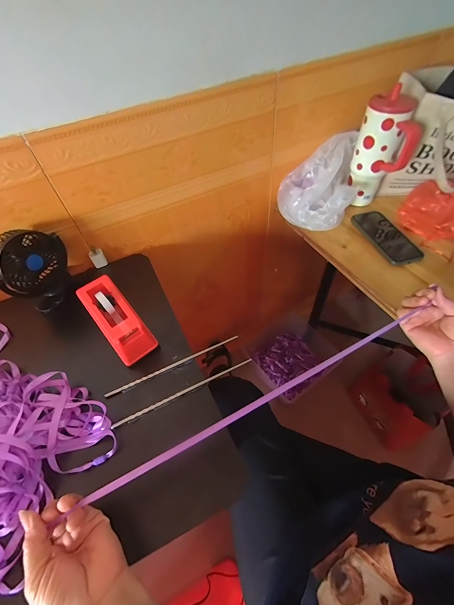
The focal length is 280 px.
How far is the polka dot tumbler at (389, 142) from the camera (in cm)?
59.7
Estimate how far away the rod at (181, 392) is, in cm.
40.8
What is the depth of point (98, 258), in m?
0.578
